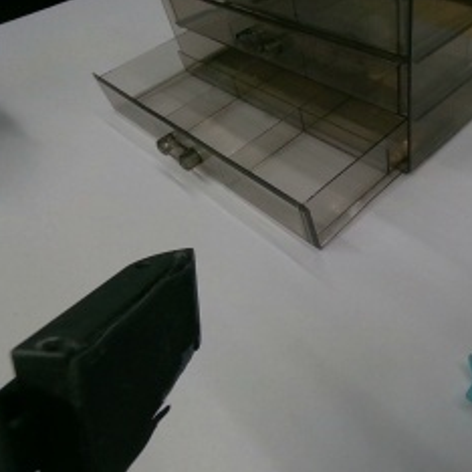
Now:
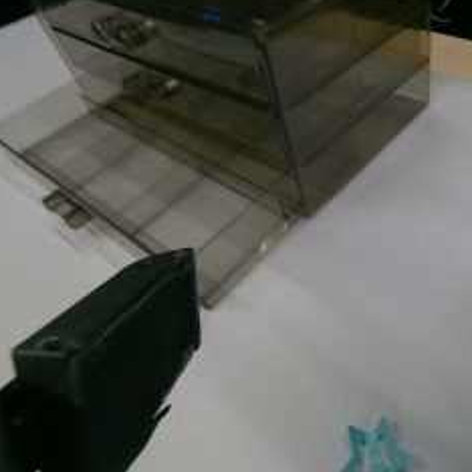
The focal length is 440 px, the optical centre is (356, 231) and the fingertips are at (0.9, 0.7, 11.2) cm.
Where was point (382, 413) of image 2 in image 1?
out of view
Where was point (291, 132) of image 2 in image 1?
[413, 84]
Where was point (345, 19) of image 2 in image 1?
out of view
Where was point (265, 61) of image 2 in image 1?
[405, 10]
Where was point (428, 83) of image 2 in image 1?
out of view
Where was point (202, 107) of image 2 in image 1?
[311, 64]
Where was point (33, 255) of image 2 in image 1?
[145, 193]
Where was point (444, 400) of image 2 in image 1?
out of view
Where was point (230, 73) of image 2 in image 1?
[360, 25]
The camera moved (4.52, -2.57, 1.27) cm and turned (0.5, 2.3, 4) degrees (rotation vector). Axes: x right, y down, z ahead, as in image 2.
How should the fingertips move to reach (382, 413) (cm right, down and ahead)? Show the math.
In image 1: out of view, so can't triangulate
Depth by eye ≈ 17.5 cm
Right of the camera = (x - centre x) · depth / focal length = (382 - 356) · 17.5 / 440 = 1.0 cm
Down from the camera = (y - centre y) · depth / focal length = (413 - 231) · 17.5 / 440 = 7.2 cm
From the fingertips = (right, down, depth) - fingertips = (1.0, 7.2, 17.5) - (0.9, 0.7, 11.2) = (0.1, 6.5, 6.3) cm
Between the fingers? no
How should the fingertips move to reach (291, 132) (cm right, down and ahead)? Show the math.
In image 1: (413, 84)
Lens distortion: small
Corrected for the turn = (413, 84) rotated by (-0.5, -2.3, -4) degrees = (385, 86)
Shift in x = 385 - 291 = 94 px
Pixels from centre = 385 - 356 = 29 px
Depth = (focal length · move right - pixels from centre · move ahead) / shift = (440 · 4.52 - 29 · 1.27) / 94 = (1988.8 - 36.83) / 94 = 1951.97 / 94 = 20.8 cm
Right of the camera = (x - centre x) · depth / focal length = (291 - 356) · 20.8 / 440 = -3.1 cm
Down from the camera = (y - centre y) · depth / focal length = (132 - 231) · 20.8 / 440 = -4.7 cm
From the fingertips = (right, down, depth) - fingertips = (-3.1, -4.7, 20.8) - (0.9, 0.7, 11.2) = (-4.0, -5.4, 9.6) cm
Between the fingers? no
